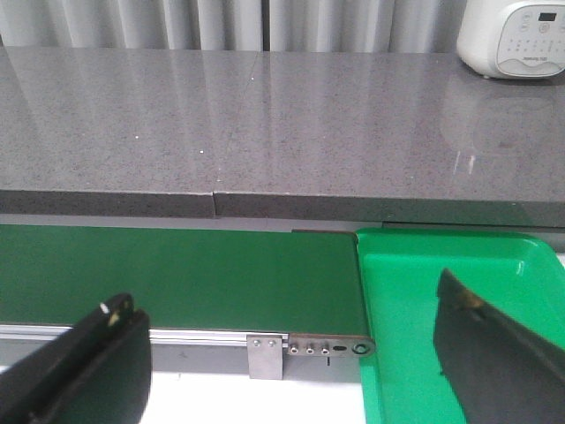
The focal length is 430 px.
Estimate how far from the lens the bright green tray seen at [415, 292] is. No need to be exact. Write none for anything that's not in the picture. -> Roughly 21 inches from the viewpoint.
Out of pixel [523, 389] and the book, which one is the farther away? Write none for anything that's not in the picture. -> none
At which pixel can you see a white appliance, and how far away, in inches? Write none for anything that's not in the picture. -> [516, 36], 31 inches
